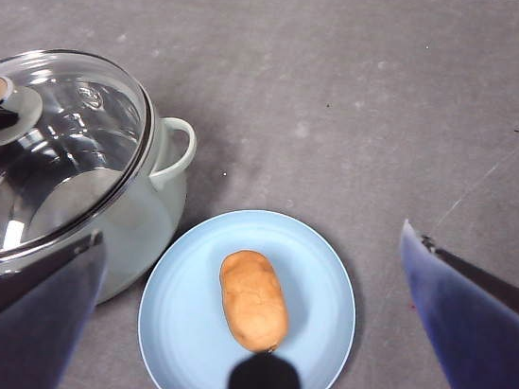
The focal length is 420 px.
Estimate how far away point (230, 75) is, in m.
0.634
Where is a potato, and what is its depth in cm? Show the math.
Position in the image: (252, 296)
Edge pixels: (240, 251), (265, 350)
Apparent span = sqrt((265 - 240)**2 + (350 - 251)**2) = 102 px
Physical span ~ 9.0 cm
Distance from the camera = focal length * physical span / apparent span = 420 * 9.0 / 102 = 37.1 cm
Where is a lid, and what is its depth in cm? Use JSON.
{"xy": [34, 178], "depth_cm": 49.6}
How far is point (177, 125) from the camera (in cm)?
41.6
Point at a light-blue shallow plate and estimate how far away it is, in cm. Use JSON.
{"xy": [189, 348], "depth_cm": 39.9}
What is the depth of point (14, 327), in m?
0.086
